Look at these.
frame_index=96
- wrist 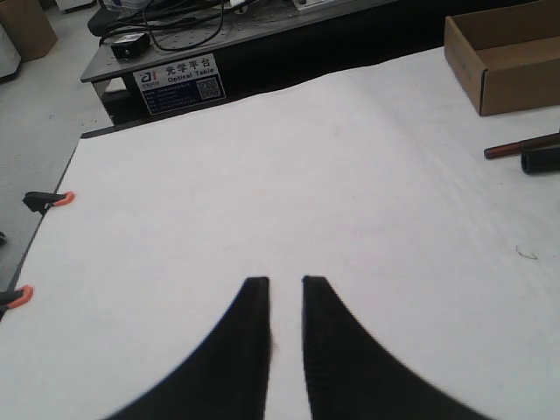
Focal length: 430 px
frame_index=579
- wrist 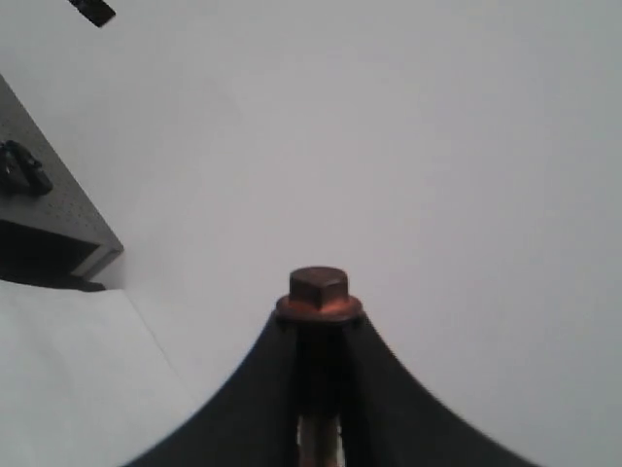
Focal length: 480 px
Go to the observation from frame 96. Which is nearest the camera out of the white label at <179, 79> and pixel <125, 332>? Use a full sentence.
The white label at <179, 79> and pixel <125, 332> differ in depth, and the closer of them is pixel <125, 332>.
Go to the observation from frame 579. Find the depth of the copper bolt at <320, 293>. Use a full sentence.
In camera coordinates, the copper bolt at <320, 293> has a depth of 10.3 cm.
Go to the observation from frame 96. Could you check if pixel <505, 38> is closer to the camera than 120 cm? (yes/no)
yes
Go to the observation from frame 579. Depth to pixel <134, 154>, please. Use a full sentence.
The camera sees pixel <134, 154> at a depth of 91.8 cm.
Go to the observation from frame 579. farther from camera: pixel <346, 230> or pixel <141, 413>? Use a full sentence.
Comparing how far pixel <346, 230> and pixel <141, 413> are from the camera, the farther is pixel <346, 230>.
